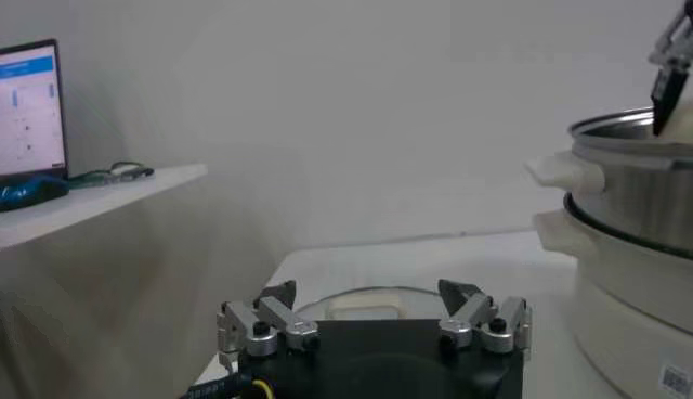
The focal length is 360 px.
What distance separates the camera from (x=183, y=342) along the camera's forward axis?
85.3cm

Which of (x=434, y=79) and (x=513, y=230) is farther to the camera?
(x=513, y=230)

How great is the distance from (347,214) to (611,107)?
0.49 m

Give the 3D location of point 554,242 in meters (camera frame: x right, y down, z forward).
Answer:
(0.181, 0.035, 0.312)

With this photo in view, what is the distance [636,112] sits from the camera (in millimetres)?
387

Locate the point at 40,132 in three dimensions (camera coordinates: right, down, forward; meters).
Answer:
(-0.550, -0.124, 0.626)

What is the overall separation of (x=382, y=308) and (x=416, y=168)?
1.143 feet

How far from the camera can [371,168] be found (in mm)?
677

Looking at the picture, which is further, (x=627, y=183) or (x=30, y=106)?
(x=30, y=106)

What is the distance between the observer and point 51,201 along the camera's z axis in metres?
0.43

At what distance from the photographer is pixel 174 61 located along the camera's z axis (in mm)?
674

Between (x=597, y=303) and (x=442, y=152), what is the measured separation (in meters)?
0.39

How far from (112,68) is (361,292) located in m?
0.65

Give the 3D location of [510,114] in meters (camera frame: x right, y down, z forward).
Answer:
(0.280, -0.154, 0.616)

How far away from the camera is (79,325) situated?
88.3 centimetres

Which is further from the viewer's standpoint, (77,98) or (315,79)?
(77,98)

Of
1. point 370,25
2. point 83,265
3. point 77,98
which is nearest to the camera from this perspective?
point 370,25

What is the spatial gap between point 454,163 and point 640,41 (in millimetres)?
338

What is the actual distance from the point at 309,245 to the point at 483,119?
0.41m

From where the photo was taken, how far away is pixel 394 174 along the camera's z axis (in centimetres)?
67.5

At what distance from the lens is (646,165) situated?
23.6 centimetres

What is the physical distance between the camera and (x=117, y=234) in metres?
0.80

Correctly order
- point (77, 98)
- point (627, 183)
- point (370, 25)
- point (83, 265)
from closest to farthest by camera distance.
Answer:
point (627, 183) → point (370, 25) → point (77, 98) → point (83, 265)
